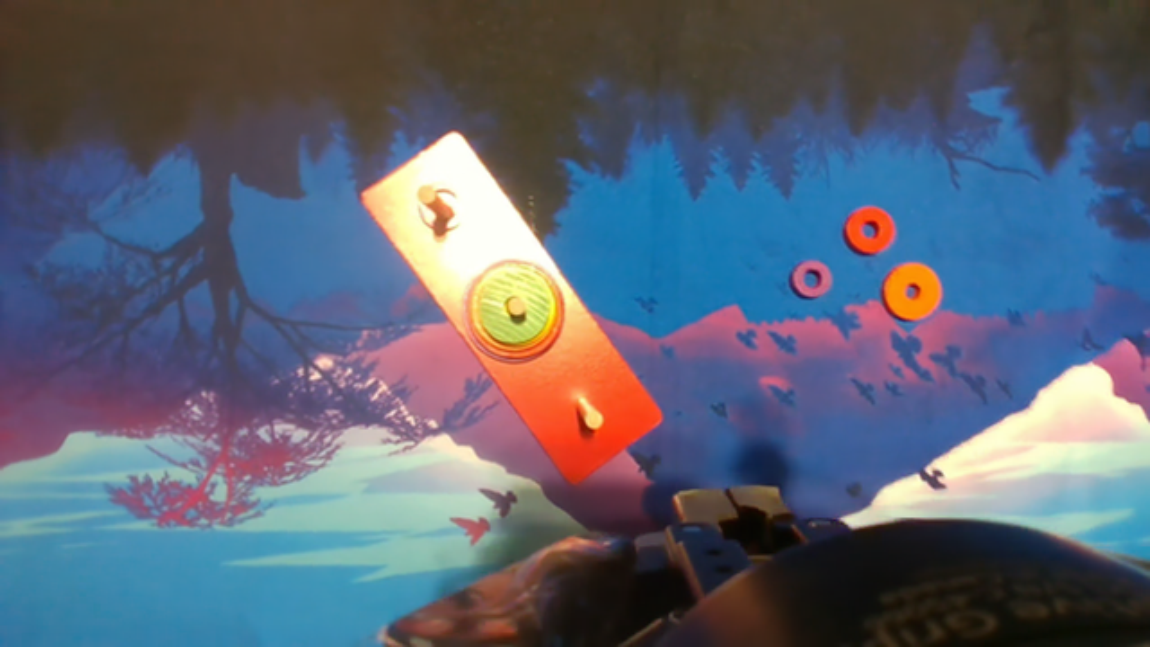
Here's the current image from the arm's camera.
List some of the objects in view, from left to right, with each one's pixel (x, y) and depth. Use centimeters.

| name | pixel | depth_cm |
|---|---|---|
| orange ring | [486, 342] | 41.0 |
| green ring | [500, 284] | 37.2 |
| purple ring | [823, 275] | 42.3 |
| orange ring | [856, 236] | 42.5 |
| orange ring | [911, 292] | 43.4 |

